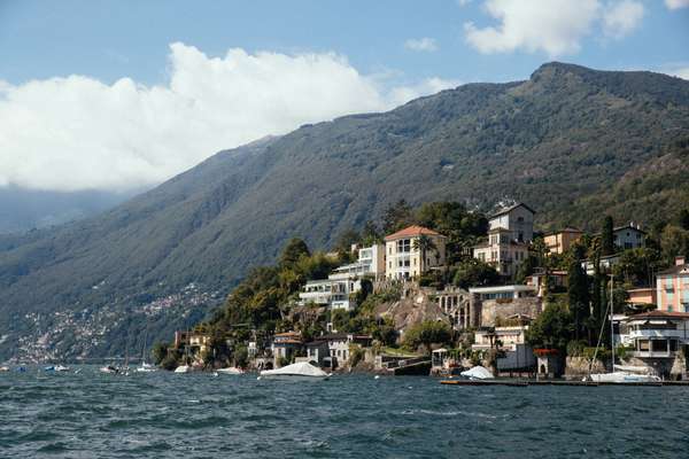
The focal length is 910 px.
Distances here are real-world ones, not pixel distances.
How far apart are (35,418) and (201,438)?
623 inches

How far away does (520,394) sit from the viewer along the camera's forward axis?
75750 millimetres

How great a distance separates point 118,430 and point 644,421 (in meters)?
31.1

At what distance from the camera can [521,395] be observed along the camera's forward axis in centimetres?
7444

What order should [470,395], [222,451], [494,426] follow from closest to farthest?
[222,451], [494,426], [470,395]

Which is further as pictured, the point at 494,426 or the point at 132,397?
the point at 132,397

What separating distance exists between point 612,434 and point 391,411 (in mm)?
16494

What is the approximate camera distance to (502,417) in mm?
57469

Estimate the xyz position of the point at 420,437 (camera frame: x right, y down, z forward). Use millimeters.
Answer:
(4067, 11100, 48562)

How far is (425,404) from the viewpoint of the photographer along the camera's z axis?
66.4 meters

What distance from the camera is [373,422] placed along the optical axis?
2176 inches

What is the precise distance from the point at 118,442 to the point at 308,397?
2952cm

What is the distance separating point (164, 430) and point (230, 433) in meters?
3.99

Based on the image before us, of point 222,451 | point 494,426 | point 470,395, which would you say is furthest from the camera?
point 470,395

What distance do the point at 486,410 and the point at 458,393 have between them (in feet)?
50.1

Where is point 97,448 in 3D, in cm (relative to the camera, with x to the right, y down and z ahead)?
(-1228, 1086, 4525)

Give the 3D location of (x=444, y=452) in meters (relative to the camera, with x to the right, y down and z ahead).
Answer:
(4.84, 10.75, 43.91)

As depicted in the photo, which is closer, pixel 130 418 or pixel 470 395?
pixel 130 418

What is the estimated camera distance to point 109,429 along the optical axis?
52.4 meters

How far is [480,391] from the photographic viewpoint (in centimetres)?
7869

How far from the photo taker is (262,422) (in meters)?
55.6

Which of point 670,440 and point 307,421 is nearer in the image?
point 670,440

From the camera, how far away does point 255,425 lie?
5434 cm
